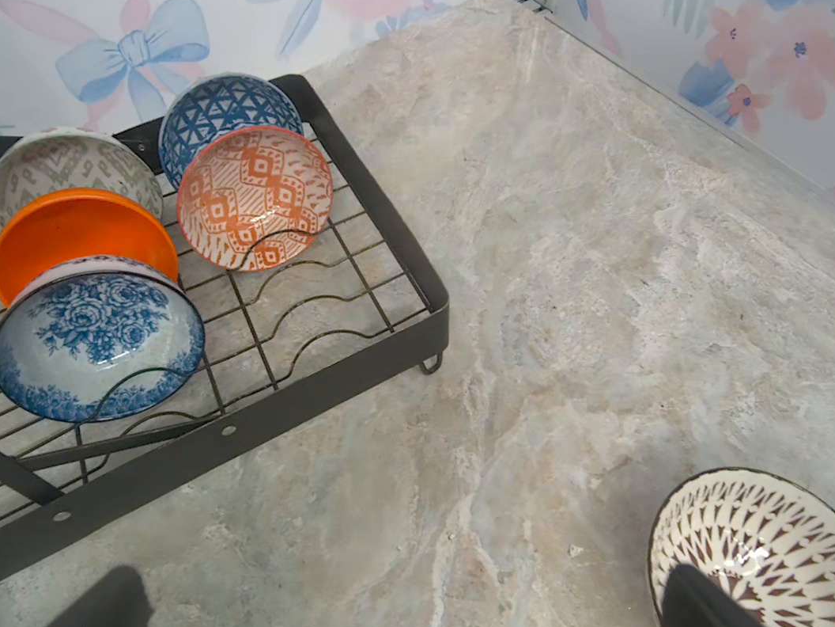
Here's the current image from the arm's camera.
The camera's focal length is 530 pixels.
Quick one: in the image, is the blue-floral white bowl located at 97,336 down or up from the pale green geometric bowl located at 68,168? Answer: down
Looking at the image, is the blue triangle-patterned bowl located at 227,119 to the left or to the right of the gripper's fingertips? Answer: left
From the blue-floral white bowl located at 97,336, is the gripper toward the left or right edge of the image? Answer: right
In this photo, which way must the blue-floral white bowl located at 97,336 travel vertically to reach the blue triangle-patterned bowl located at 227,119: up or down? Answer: up
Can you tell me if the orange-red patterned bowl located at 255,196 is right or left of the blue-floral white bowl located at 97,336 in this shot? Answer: right
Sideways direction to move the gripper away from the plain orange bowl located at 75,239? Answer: right
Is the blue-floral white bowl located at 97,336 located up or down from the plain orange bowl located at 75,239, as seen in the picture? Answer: down
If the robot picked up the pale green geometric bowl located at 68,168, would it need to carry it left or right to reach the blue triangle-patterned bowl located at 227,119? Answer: right
